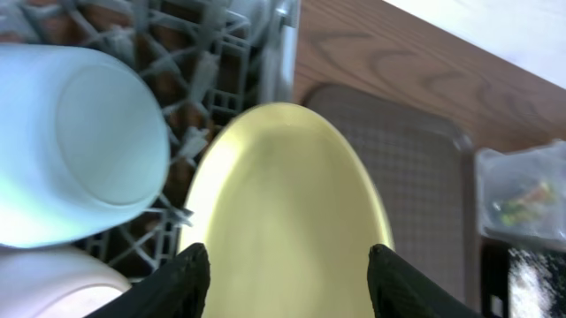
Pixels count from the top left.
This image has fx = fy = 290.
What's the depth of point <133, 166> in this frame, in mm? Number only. 168
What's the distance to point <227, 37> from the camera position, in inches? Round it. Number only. 11
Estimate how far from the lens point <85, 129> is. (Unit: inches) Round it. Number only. 6
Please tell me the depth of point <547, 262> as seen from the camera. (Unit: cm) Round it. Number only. 51
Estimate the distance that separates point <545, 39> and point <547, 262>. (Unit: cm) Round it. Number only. 39
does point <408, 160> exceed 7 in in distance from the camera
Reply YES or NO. YES
